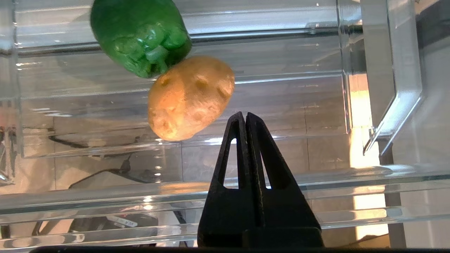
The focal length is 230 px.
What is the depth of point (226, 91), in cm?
19.8
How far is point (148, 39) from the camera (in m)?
0.184
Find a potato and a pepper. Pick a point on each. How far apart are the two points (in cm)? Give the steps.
Potato: at (191, 91), depth: about 18.6 cm
Pepper: at (138, 27), depth: about 18.0 cm
Offset across the image: about 6.5 cm
Depth offset = 18.6 - 18.0 = 0.6 cm
Straight-line distance = sqrt(offset across the image^2 + depth offset^2) = sqrt(6.5^2 + 0.6^2) = 6.5 cm
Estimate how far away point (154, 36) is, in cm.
18.4
